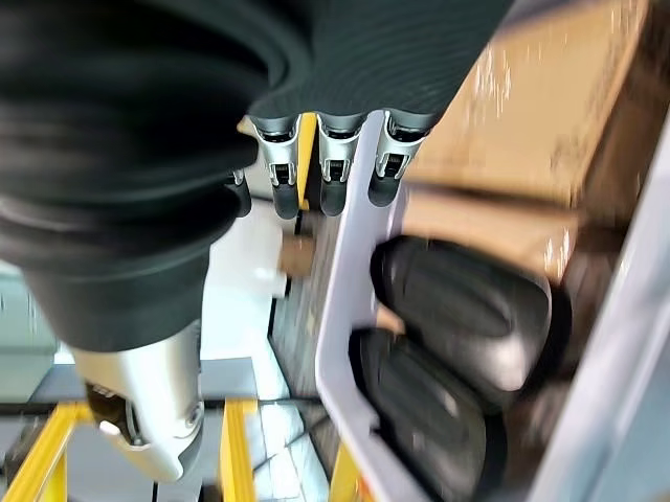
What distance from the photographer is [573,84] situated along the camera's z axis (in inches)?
10.80

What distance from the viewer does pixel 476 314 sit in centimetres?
33.8

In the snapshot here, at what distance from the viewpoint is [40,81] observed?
0.042 metres

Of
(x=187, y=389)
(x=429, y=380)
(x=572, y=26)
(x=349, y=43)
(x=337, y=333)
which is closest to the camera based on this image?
(x=349, y=43)

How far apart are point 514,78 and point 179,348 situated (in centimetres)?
38.2

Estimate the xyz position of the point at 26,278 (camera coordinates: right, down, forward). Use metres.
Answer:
(-0.054, 0.002, 0.061)

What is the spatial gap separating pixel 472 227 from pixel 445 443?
0.238 metres

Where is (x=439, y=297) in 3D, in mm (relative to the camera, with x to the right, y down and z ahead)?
(139, 36, 384)

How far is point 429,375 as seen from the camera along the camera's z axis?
1.272ft

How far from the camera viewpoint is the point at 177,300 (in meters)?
0.074

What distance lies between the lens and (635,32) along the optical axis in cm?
23.9

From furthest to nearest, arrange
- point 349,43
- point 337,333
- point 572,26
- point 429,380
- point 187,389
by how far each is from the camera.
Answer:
point 337,333 > point 429,380 > point 572,26 > point 187,389 > point 349,43

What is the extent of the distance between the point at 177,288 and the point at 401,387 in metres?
0.408

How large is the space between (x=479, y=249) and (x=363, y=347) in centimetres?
22.7

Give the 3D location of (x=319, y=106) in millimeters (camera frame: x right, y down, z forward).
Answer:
(0, -42, 86)

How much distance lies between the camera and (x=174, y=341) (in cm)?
8.4

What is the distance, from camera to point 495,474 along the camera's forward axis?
0.321 meters

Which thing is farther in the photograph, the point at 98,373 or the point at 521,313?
the point at 521,313

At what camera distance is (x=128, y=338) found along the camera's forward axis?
7.4 cm

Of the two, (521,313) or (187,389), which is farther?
(521,313)

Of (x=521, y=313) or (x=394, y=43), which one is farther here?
(x=521, y=313)

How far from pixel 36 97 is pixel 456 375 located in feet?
1.275

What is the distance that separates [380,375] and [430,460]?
0.118 meters
